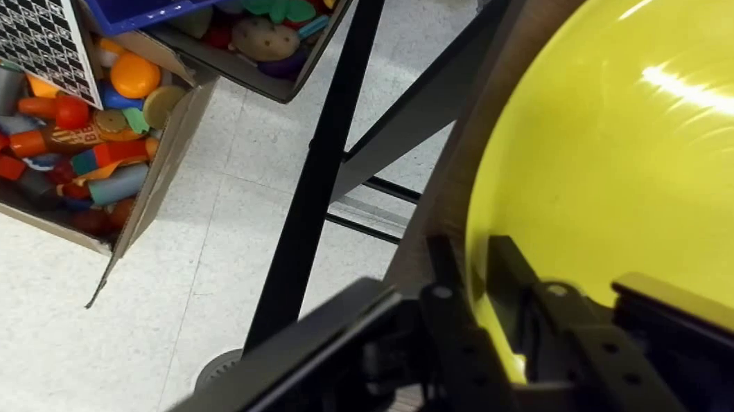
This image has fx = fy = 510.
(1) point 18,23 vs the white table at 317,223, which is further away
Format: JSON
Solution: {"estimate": null}
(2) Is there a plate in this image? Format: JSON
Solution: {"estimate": true}
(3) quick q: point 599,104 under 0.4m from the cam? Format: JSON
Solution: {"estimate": true}
